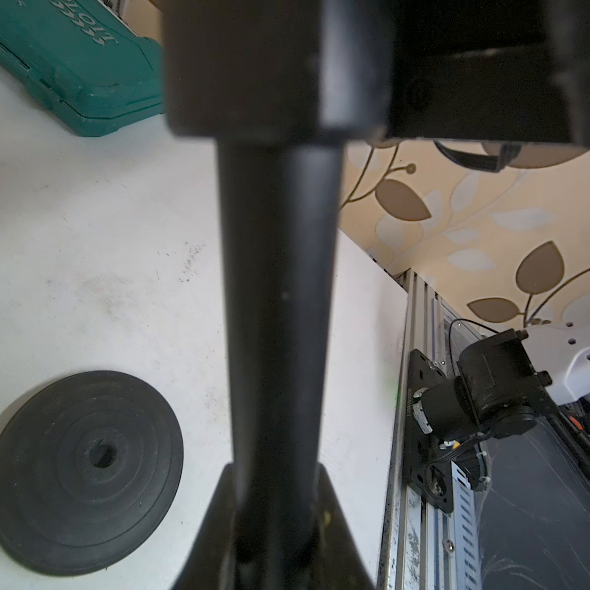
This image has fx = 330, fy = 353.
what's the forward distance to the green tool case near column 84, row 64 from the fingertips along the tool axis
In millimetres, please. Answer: 336 mm
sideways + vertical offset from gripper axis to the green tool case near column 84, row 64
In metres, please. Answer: left: 0.194 m, then up: 0.133 m
